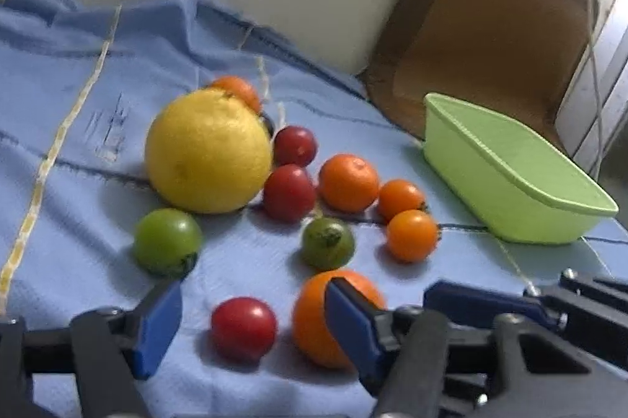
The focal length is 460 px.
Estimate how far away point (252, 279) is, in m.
0.21
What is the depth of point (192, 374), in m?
0.16
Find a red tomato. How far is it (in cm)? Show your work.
Location: (243, 324)
Opposite edges: (210, 329), (276, 329)
Size in the image = 276 − 210 = 66 px
Actual size ≈ 2.6 cm
Distance = focal length × actual size / size in the image = 460 × 2.6 / 66 = 18.1 cm
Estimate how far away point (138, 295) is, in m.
0.18
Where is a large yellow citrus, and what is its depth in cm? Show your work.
Location: (209, 156)
Opposite edges: (163, 110), (252, 199)
Size in the image = √((252 − 163)² + (199 − 110)²) = 126 px
Actual size ≈ 6.3 cm
Distance = focal length × actual size / size in the image = 460 × 6.3 / 126 = 23.0 cm
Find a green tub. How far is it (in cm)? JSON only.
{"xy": [516, 182], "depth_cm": 29.4}
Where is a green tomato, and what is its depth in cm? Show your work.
Location: (168, 235)
Opposite edges: (156, 274), (176, 209)
Size in the image = √((176 − 156)² + (274 − 209)²) = 68 px
Actual size ≈ 2.9 cm
Distance = focal length × actual size / size in the image = 460 × 2.9 / 68 = 19.6 cm
